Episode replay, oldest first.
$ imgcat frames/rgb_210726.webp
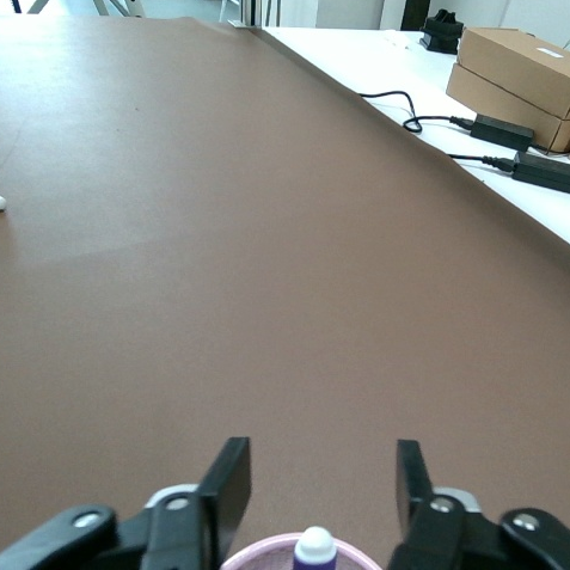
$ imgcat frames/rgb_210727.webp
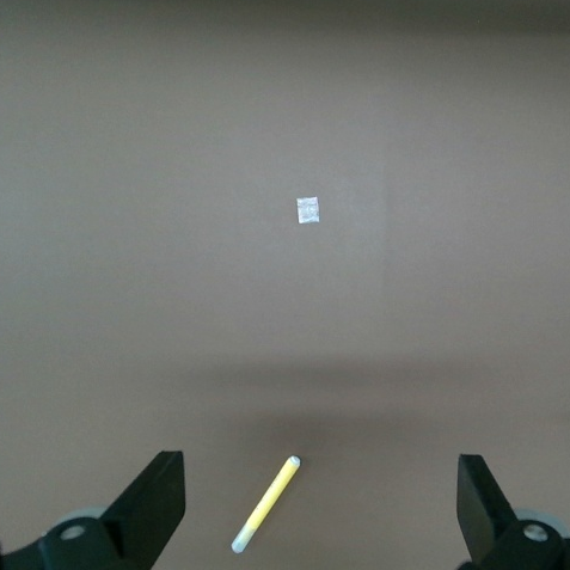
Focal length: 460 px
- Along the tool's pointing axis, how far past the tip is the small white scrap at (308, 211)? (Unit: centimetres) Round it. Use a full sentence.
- Projected onto the approach axis, the distance from the fingertips to the small white scrap at (308, 211) comes to 39 cm.
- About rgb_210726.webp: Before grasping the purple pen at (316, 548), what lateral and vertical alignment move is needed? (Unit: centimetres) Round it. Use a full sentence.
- In its own frame, the gripper should go toward the purple pen at (316, 548) by 0 cm left and 3 cm down.
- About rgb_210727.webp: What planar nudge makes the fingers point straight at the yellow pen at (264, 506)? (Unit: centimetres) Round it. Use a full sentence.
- The sideways and vertical offset from the gripper's axis to the yellow pen at (264, 506) is 9 cm left and 23 cm down.
